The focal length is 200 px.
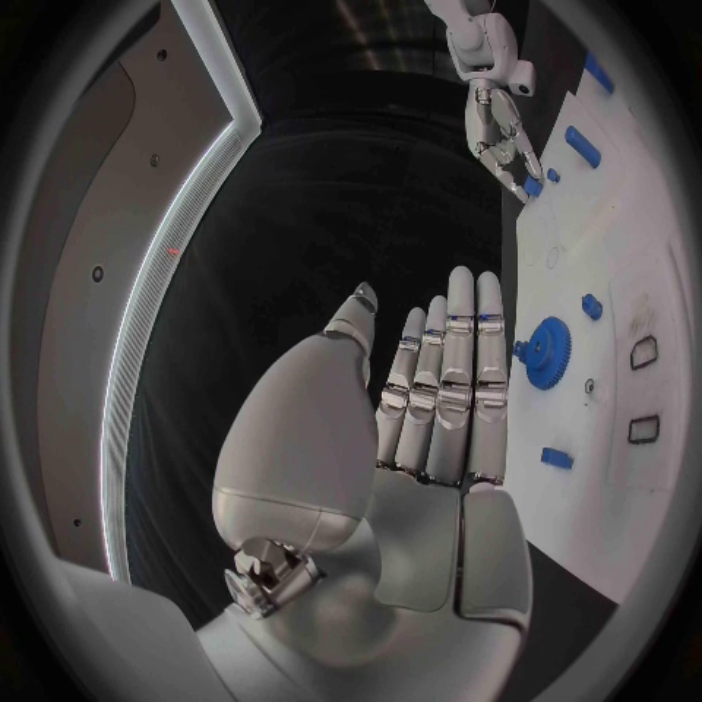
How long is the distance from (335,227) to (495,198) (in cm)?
67.9

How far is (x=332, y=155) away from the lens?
81.0cm

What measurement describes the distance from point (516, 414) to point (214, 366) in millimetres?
906

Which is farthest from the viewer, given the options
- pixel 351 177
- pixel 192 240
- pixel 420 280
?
pixel 192 240

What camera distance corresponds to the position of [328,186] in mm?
763

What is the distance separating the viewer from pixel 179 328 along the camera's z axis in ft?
2.570

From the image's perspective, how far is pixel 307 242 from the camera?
2.348 ft

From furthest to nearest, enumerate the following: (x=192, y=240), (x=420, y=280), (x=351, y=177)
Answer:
(x=192, y=240), (x=351, y=177), (x=420, y=280)

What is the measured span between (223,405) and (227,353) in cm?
16.3

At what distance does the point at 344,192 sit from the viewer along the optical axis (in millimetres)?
737

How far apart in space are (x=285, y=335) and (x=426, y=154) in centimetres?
87.8

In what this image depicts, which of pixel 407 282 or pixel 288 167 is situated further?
pixel 288 167

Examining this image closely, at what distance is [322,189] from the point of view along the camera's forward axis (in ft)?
2.514

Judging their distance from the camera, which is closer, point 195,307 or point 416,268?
point 416,268

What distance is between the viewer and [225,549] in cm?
54.7

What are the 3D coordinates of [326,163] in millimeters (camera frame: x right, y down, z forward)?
(-137, -754, 805)

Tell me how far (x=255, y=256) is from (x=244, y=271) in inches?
2.63

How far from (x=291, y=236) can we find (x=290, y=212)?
0.402 ft

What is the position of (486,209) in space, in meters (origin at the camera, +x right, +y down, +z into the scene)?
(0.517, -0.454, 0.602)

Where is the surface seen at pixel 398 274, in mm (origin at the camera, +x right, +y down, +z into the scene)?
(144, -210, 626)

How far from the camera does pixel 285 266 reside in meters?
0.710

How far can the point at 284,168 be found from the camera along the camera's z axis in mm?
865

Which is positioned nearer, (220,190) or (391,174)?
(391,174)
